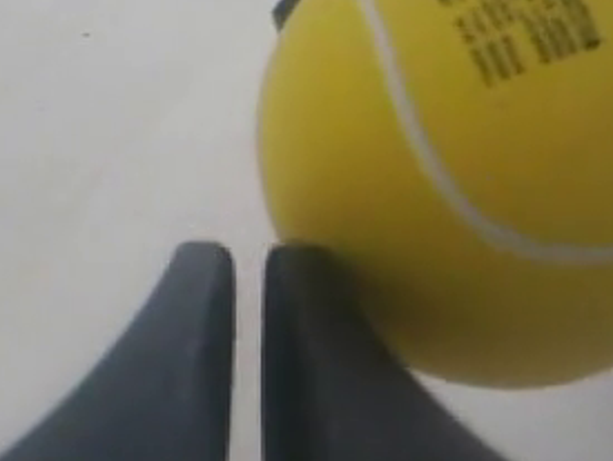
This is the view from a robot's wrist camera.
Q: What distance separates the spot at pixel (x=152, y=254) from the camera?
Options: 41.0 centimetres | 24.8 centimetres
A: 41.0 centimetres
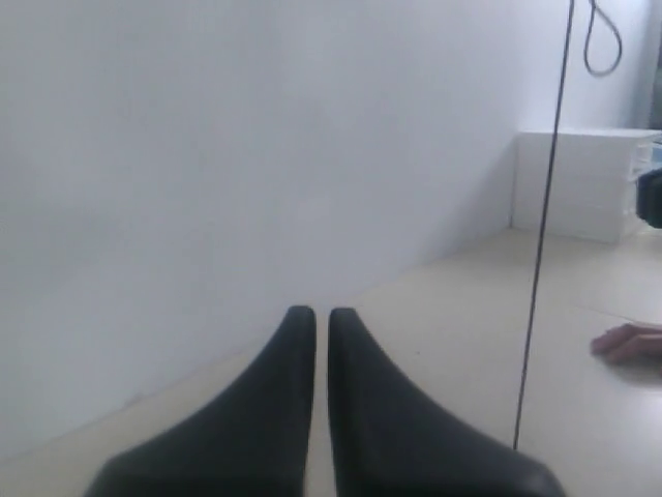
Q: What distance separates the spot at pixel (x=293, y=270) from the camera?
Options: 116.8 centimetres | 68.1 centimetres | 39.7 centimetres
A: 68.1 centimetres
